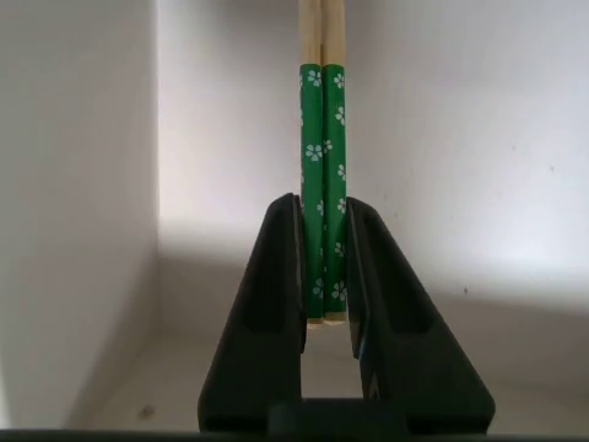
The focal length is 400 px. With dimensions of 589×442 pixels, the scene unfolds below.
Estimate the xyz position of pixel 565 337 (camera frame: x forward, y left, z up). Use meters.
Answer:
(0.250, -0.171, -0.073)

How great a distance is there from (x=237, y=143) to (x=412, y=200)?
0.111 m

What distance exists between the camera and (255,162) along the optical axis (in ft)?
0.791

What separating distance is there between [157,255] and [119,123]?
94 mm

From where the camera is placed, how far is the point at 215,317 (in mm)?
273

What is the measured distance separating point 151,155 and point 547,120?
225 millimetres

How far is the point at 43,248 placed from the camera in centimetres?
16.4

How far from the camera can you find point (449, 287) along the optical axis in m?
0.250

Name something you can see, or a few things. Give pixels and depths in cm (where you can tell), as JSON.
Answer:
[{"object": "white drawer wall", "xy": [48, 184], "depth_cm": 16.2}, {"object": "chopsticks", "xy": [323, 111]}]

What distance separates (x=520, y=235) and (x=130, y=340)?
241 millimetres

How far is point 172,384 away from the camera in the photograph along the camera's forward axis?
0.224 m

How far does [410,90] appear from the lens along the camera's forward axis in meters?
0.221

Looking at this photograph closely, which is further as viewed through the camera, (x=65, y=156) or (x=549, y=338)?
(x=549, y=338)

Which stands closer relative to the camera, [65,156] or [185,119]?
[65,156]

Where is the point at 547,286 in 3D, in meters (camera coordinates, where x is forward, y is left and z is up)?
(0.244, -0.156, -0.041)

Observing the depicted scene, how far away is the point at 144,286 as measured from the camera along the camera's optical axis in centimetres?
24.8

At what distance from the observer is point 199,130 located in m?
0.236
